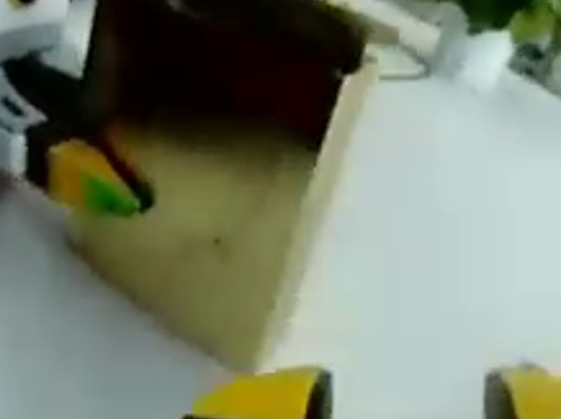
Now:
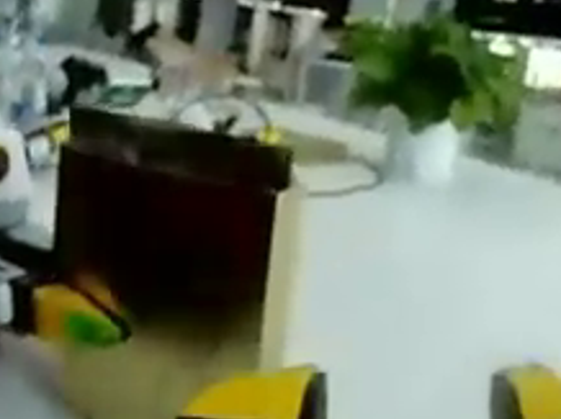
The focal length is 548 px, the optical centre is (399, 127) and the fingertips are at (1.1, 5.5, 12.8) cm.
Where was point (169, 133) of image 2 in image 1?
out of view
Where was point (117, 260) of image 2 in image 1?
[149, 115]
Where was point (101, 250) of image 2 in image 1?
[133, 102]
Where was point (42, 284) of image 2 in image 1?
[62, 138]
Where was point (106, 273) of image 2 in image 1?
[137, 129]
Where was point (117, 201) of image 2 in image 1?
[154, 48]
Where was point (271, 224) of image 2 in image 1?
[332, 109]
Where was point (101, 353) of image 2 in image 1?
[119, 220]
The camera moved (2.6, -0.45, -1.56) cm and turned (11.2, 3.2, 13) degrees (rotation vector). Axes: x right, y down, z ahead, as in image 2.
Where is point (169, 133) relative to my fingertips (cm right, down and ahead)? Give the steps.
Same point in image 1: out of view, so can't triangulate
Estimated depth ≈ 21.9 cm
Right of the camera ≈ -9.8 cm
Down from the camera ≈ 0.3 cm
Offset = (right, down, depth) − fingertips = (-9.8, 0.3, 21.9) − (1.1, 5.5, 12.8) = (-10.9, -5.2, 9.1) cm
Between the fingers? no
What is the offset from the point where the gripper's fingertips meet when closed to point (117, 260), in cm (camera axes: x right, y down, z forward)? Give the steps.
Same point in image 1: (149, 115)
Lens distortion: too large to triangulate
Estimated depth ≈ 21.7 cm
Right of the camera ≈ -12.7 cm
Down from the camera ≈ 6.0 cm
Offset = (right, down, depth) − fingertips = (-12.7, 6.0, 21.7) − (1.1, 5.5, 12.8) = (-13.8, 0.5, 8.9) cm
Between the fingers? no
